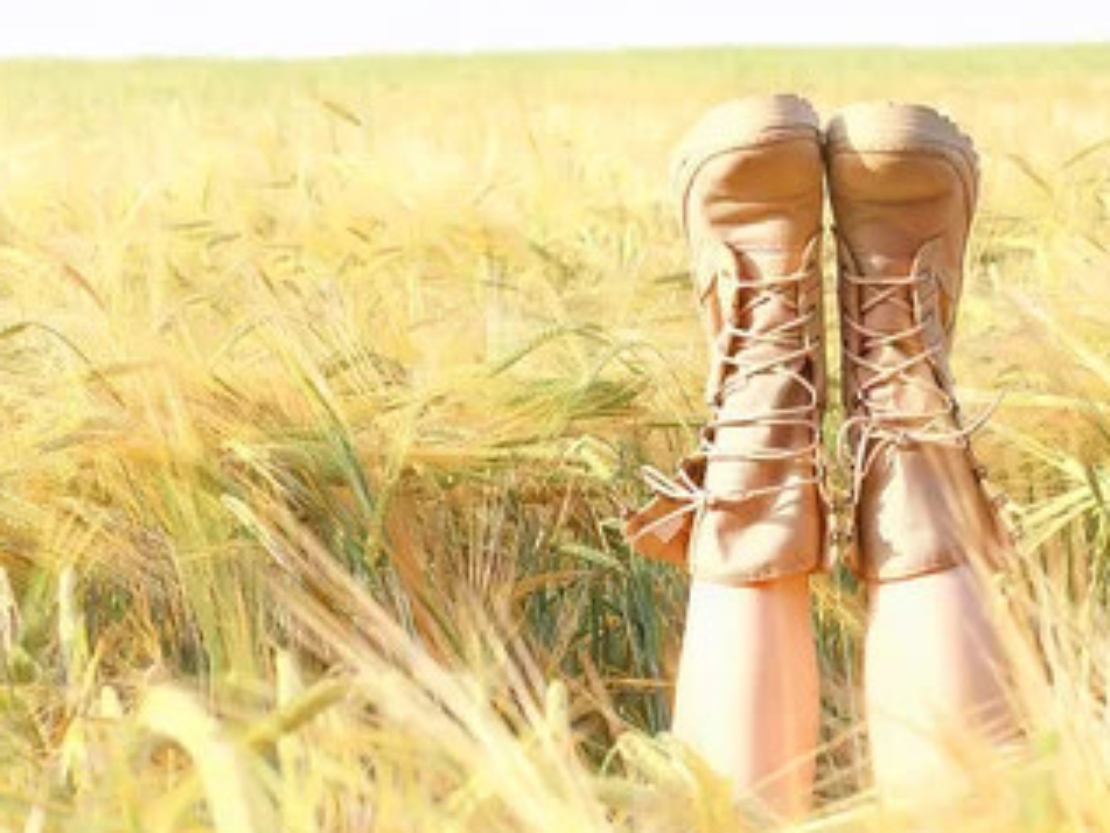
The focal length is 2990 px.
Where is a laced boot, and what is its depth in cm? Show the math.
Position in the image: (751, 351)
Edge pixels: (740, 582), (761, 99)
Span in pixels = sqrt((761 - 740)^2 + (582 - 99)^2) = 483 px
True span: about 31.3 cm
Depth = focal length * true span / span in pixels = 2990 * 31.3 / 483 = 193.8 cm
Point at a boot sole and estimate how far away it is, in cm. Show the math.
Position in the image: (744, 131)
Edge pixels: (674, 159), (810, 106)
Span in pixels = sqrt((810 - 674)^2 + (159 - 106)^2) = 146 px
True span: about 9.6 cm
Depth = focal length * true span / span in pixels = 2990 * 9.6 / 146 = 196.6 cm
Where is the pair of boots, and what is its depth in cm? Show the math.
Position in the image: (786, 348)
Edge pixels: (821, 568), (838, 113)
Span in pixels = sqrt((838 - 821)^2 + (568 - 113)^2) = 455 px
True span: about 29.6 cm
Depth = focal length * true span / span in pixels = 2990 * 29.6 / 455 = 194.5 cm
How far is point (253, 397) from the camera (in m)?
1.832
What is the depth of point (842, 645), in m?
1.958
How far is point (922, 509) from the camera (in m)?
1.804
